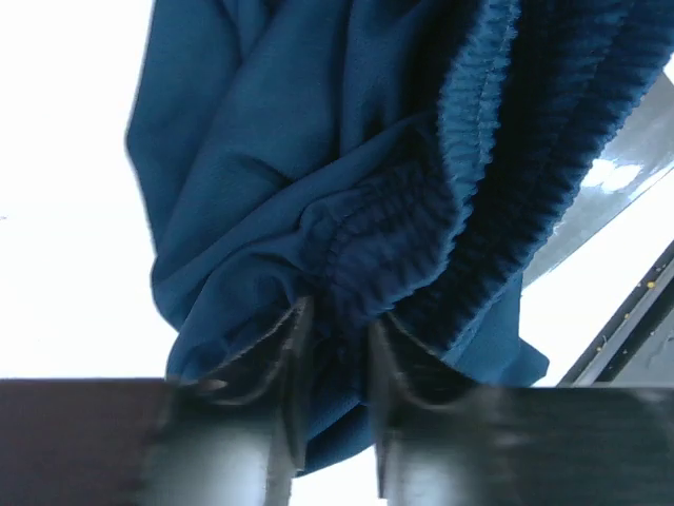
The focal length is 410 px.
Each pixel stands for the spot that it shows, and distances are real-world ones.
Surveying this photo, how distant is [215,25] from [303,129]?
45 mm

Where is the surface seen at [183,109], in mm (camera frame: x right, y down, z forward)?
(-54, -49, 139)

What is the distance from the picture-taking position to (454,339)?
12.3 centimetres

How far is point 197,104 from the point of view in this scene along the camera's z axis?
0.453 ft

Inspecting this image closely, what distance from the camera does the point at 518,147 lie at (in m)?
0.119

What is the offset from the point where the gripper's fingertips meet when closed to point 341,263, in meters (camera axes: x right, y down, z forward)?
(0.001, -0.016, -0.026)

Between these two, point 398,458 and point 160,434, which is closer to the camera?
point 160,434

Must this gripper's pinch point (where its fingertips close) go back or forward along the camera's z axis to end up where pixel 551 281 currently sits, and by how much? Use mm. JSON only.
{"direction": "forward", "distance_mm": 81}

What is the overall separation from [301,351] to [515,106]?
9.2 centimetres

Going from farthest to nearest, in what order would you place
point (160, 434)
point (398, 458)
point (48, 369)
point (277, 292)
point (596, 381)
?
point (596, 381) → point (48, 369) → point (277, 292) → point (398, 458) → point (160, 434)

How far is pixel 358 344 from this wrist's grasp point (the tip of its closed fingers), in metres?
0.028

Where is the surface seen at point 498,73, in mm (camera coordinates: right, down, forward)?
(43, -50, 112)

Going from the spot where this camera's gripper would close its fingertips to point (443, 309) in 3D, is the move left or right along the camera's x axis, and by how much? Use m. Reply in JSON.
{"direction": "right", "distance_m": 0.032}

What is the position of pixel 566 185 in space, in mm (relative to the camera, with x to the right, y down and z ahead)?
(60, -19, 111)

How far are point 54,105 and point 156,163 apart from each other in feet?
0.134

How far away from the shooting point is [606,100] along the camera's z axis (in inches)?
4.17

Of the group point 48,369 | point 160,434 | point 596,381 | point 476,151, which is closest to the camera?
point 160,434

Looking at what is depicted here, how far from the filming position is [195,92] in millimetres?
137

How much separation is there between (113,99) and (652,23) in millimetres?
162

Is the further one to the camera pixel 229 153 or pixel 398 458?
pixel 229 153

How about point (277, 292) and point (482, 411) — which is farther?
point (277, 292)

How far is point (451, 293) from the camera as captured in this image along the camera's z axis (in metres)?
0.125

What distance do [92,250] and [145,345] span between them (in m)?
0.057

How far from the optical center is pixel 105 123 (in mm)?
146

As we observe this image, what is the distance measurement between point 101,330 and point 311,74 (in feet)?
0.583

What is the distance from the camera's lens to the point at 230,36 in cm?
13.2

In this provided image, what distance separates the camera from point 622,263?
0.229m
